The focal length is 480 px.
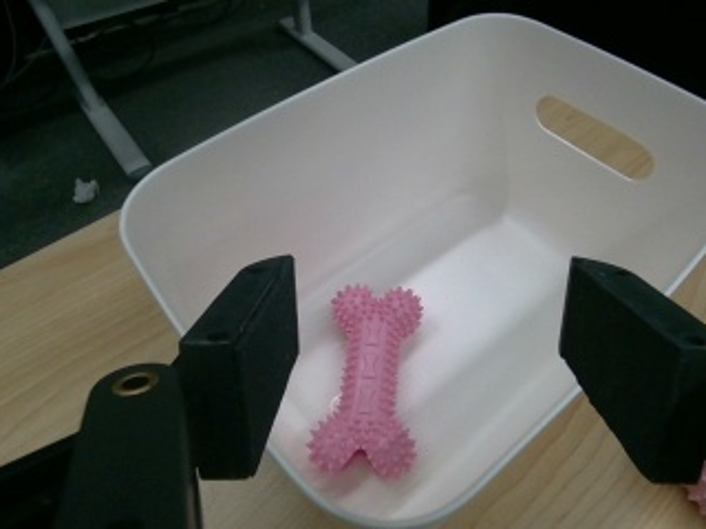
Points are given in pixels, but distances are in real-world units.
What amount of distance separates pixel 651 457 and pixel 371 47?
193.2 centimetres

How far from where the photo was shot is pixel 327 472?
0.870 feet

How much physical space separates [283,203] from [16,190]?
1.399 metres

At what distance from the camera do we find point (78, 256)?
1.222 feet

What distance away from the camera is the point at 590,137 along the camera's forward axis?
17.24 inches

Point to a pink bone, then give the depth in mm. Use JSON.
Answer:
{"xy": [365, 382], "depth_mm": 272}

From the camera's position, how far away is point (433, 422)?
0.285 metres

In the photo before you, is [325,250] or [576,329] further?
[325,250]

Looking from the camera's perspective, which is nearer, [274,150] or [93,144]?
[274,150]

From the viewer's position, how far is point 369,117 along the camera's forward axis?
11.04 inches

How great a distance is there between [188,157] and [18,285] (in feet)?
0.749

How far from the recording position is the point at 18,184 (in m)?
1.372

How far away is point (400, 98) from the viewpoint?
0.939 ft

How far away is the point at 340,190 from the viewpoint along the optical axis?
303 mm

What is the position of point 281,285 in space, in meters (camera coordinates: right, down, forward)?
(-0.013, 0.004, 0.091)

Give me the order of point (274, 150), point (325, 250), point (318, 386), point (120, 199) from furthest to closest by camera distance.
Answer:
point (120, 199) > point (325, 250) > point (318, 386) > point (274, 150)

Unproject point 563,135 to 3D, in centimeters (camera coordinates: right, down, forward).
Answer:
(20.0, -12.2, 44.1)

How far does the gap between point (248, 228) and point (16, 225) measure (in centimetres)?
129.6
